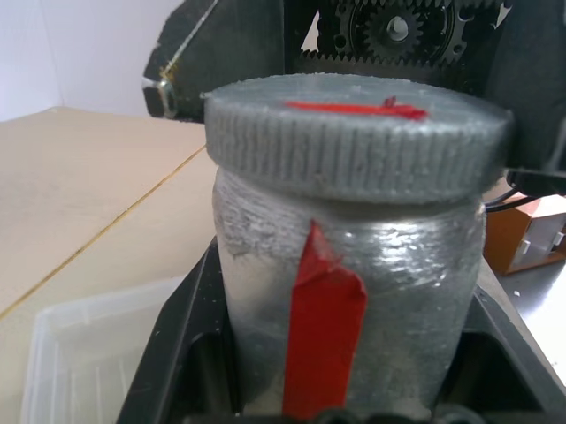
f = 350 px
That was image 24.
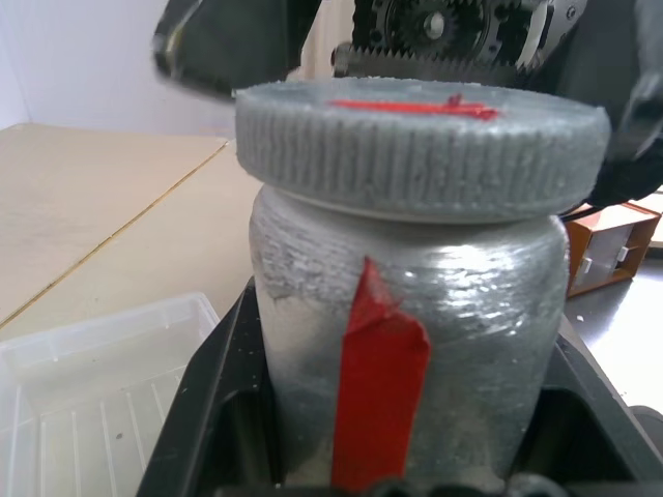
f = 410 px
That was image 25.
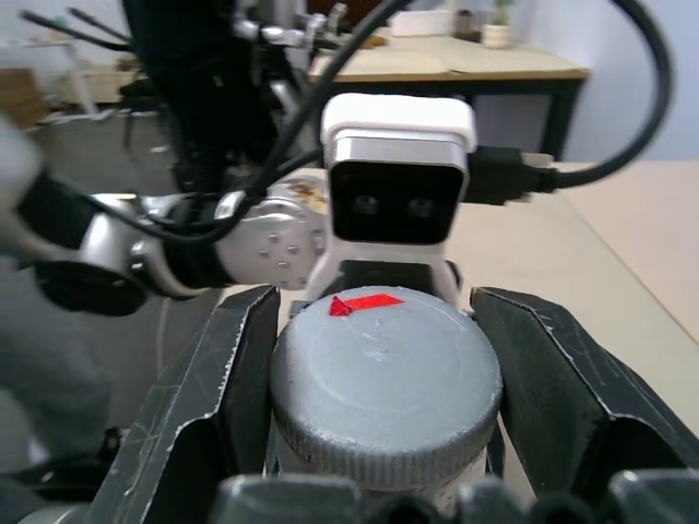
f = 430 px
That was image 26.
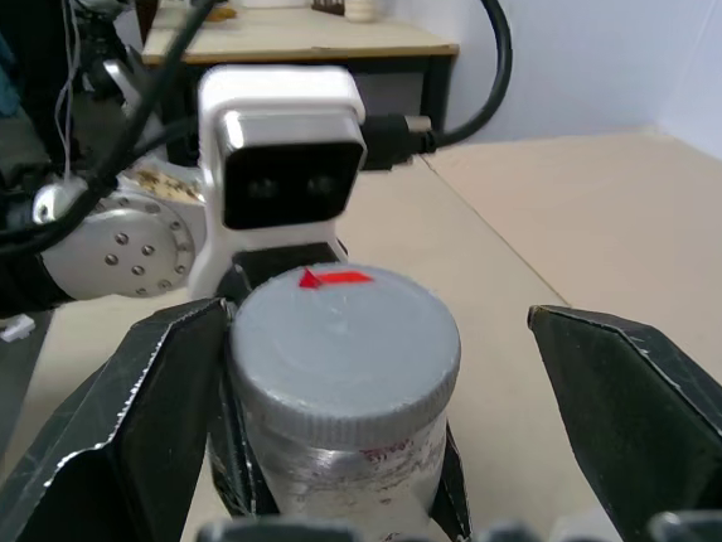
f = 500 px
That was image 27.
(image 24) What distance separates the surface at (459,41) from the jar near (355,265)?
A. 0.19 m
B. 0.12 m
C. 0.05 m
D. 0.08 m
D. 0.08 m
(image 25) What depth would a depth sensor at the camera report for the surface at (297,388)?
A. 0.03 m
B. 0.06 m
B. 0.06 m
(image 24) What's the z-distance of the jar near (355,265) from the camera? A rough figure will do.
0.06 m.
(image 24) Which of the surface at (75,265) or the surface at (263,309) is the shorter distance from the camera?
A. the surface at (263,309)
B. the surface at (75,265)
A. the surface at (263,309)
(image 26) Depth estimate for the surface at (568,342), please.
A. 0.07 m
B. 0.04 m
A. 0.07 m
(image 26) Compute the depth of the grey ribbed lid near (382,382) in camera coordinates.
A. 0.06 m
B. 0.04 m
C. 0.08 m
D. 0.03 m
C. 0.08 m
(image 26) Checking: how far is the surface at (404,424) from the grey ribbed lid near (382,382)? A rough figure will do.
0.01 m.
